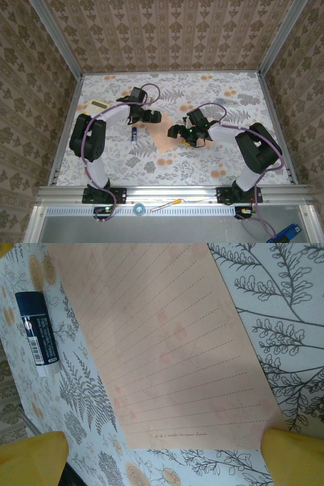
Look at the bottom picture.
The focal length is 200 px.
Report the horizontal and vertical correction that brings the gripper in line with the dark glue stick at <38, 334>. left by 14.2 centimetres, then up by 0.9 centimetres
Estimate depth: the dark glue stick at <38, 334>. 22.2 centimetres
